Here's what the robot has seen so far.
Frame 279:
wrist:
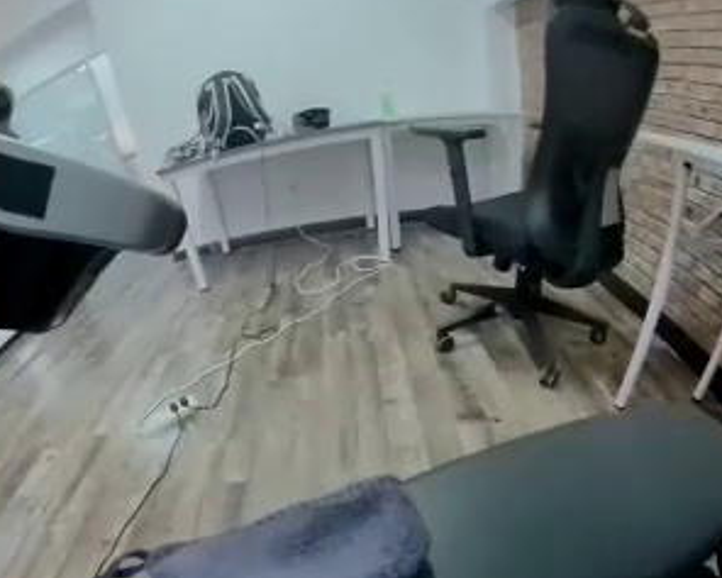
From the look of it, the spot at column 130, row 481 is 0.85 m from the camera.
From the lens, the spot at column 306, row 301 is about 1.86 m away.
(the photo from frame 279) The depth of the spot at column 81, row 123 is 3.00 m.
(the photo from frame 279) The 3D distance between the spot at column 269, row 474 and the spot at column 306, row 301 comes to 1.07 m.
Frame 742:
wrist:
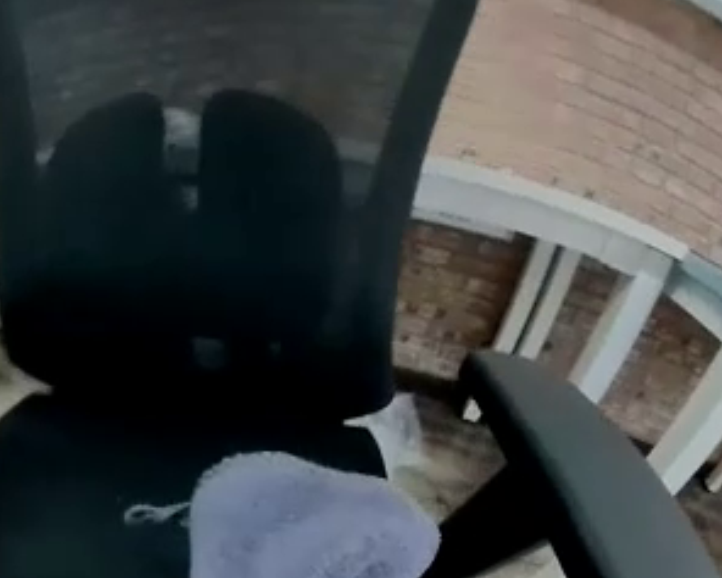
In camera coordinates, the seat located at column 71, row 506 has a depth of 0.23 m.
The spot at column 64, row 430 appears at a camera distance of 0.31 m.
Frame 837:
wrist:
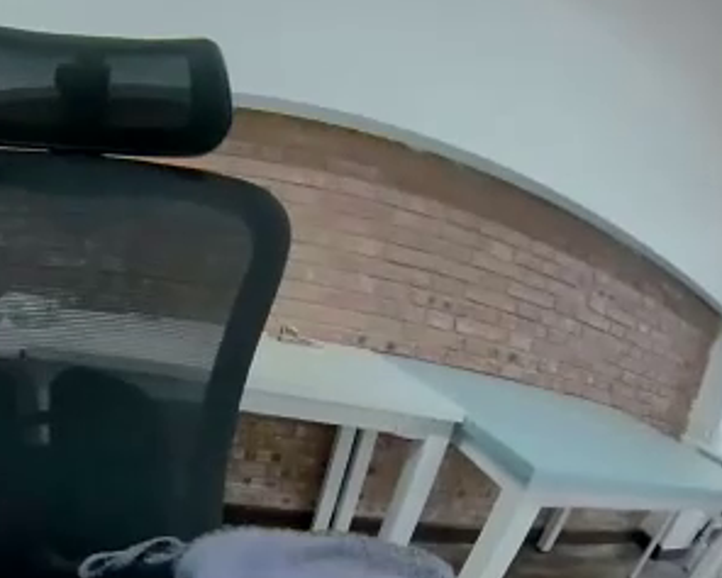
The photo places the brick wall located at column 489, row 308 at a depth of 1.38 m.
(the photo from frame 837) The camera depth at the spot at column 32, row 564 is 0.22 m.
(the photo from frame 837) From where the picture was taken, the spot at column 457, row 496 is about 1.40 m away.
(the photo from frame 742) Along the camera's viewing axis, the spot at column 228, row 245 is 0.35 m out.
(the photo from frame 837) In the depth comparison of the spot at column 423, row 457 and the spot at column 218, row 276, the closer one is the spot at column 218, row 276.
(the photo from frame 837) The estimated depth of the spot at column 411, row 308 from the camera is 1.29 m.
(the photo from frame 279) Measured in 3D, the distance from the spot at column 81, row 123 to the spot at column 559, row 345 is 4.12 m.
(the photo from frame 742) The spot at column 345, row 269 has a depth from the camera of 0.37 m.
